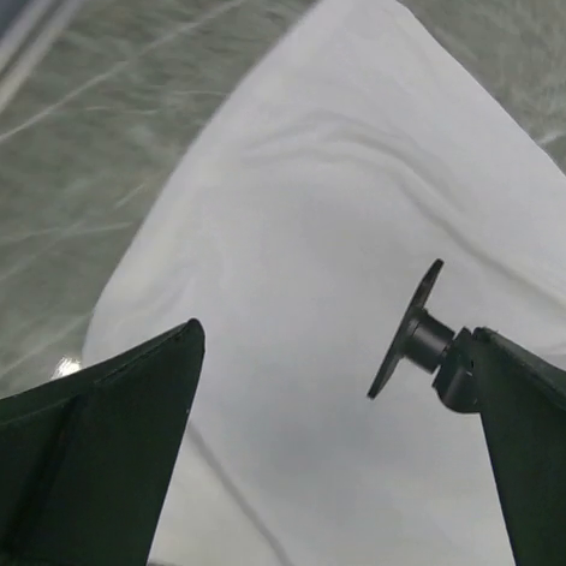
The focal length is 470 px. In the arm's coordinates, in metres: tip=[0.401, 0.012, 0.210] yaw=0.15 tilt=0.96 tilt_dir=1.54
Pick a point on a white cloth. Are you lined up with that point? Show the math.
White cloth: pixel (359, 160)
Going straight down, the gripper lands at: (279, 319)
Gap right in the image ≈ 0.057 m
Gap up in the image ≈ 0.121 m
Image right, in the arm's axes = (cos(yaw), sin(yaw)) = (cos(0.15), sin(0.15)) = (0.989, 0.149)
Image up, in the arm's axes = (-sin(yaw), cos(yaw)) = (-0.149, 0.989)
Move = gap right * image right + gap up * image up = 0.057 * (0.989, 0.149) + 0.121 * (-0.149, 0.989) = (0.038, 0.128) m
Goal = tip + move = (0.401, 0.012) + (0.038, 0.128) = (0.439, 0.140) m
Distance to move = sqrt(0.038^2 + 0.128^2) = 0.134 m
Lined up (within 0.02 m)? 0.134 >= 0.02, so no
